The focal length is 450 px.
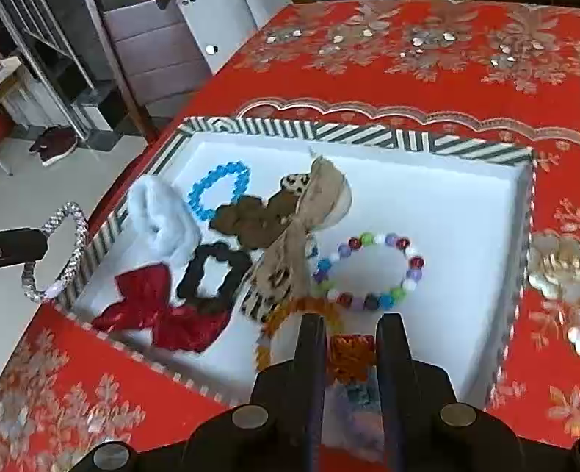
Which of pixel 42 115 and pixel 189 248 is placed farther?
pixel 42 115

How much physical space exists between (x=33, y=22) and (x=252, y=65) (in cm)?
196.8

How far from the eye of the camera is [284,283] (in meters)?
0.300

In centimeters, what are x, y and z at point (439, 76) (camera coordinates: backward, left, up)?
(-42.1, -14.9, 16.1)

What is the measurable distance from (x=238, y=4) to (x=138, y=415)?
0.790 metres

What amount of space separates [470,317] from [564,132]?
19.5cm

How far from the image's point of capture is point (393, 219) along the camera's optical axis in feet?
1.079

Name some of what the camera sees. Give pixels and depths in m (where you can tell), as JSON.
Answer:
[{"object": "tray", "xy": [358, 130], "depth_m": 0.351}, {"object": "multicoloured beaded bracelet", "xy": [352, 356]}, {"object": "red bow", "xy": [150, 309], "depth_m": 0.328}]

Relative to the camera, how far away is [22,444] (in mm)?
311

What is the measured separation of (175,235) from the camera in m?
0.347

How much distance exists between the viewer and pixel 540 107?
0.354 m

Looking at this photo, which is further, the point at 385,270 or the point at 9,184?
the point at 9,184

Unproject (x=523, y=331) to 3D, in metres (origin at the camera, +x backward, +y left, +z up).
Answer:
(-0.249, -0.142, -0.061)

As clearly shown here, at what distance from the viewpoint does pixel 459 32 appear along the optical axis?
0.463 meters

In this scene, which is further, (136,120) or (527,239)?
(136,120)

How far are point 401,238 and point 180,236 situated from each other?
0.169 meters

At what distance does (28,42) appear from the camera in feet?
6.043

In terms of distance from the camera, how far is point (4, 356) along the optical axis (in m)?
1.454
